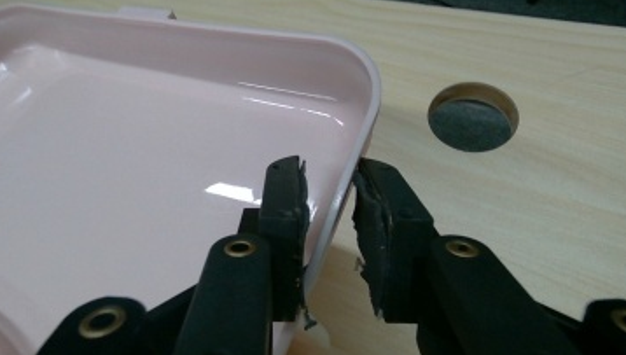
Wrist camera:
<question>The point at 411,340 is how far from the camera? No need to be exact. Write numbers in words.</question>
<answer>eighteen centimetres</answer>
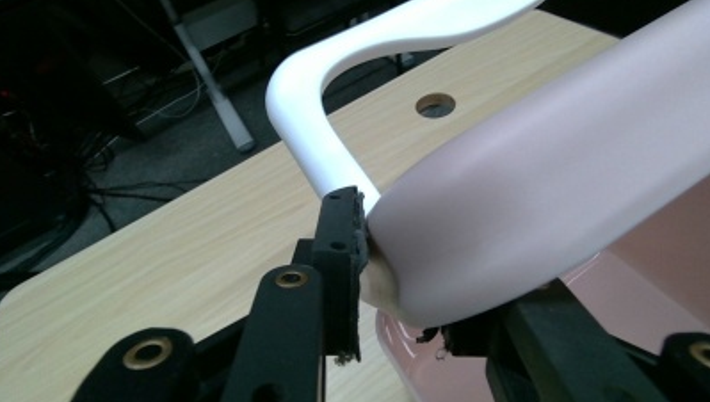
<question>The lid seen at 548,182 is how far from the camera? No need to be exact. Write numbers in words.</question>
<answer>six centimetres</answer>
